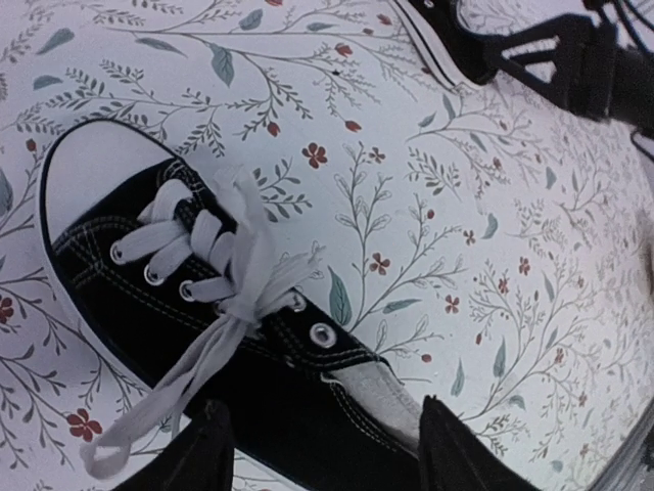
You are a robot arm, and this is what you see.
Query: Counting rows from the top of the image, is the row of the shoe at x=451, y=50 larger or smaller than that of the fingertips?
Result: smaller
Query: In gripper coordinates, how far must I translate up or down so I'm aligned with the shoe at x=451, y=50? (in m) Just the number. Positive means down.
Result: -0.127
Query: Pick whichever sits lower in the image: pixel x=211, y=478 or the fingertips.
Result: pixel x=211, y=478
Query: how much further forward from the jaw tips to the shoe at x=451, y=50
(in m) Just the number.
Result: 0.255
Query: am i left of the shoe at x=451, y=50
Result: yes
